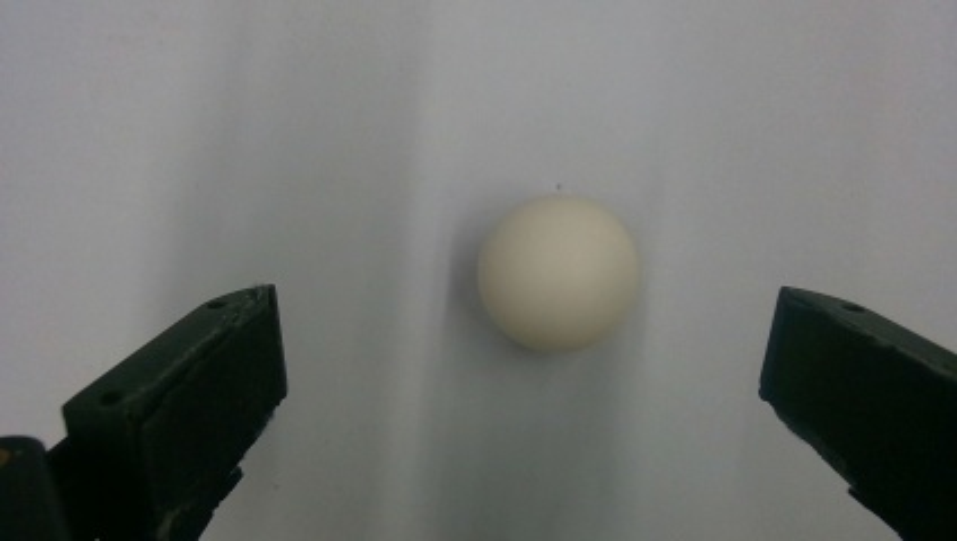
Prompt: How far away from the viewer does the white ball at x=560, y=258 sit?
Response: Approximately 11.1 centimeters.

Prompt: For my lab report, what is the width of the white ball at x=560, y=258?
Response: About 3.9 centimeters.

